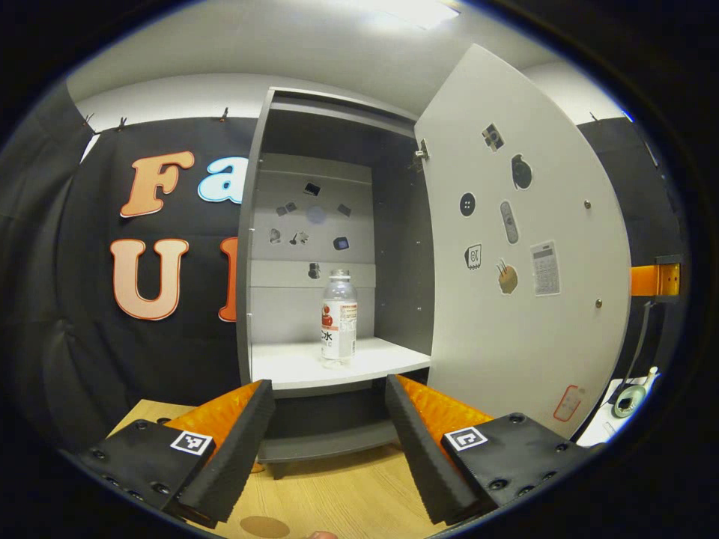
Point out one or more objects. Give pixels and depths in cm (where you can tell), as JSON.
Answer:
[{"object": "grey cabinet", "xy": [255, 247]}, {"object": "brown round coaster", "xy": [264, 526]}, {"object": "white shelf", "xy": [289, 368], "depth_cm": 37.9}, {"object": "wooden table", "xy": [341, 494]}, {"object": "clear bottle", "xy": [338, 318]}]

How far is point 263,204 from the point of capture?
59.4cm

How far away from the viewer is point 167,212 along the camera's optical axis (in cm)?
60.8

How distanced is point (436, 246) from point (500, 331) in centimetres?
22.5

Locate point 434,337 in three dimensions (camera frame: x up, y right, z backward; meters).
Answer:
(-0.148, 0.149, -0.437)

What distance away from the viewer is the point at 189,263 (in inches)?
24.70

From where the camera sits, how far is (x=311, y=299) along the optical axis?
2.019 feet

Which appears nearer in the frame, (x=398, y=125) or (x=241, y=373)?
(x=241, y=373)

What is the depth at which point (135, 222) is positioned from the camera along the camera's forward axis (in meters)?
0.545

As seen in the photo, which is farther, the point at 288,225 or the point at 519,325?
the point at 288,225

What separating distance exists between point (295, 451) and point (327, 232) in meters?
0.624

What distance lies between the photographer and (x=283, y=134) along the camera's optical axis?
0.499 m

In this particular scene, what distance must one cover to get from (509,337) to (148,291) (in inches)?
36.89

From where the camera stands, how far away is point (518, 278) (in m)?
0.283

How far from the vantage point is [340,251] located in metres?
0.678

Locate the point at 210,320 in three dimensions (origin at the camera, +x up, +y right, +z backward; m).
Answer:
(-0.189, -0.471, -0.640)

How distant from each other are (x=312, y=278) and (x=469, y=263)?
396mm
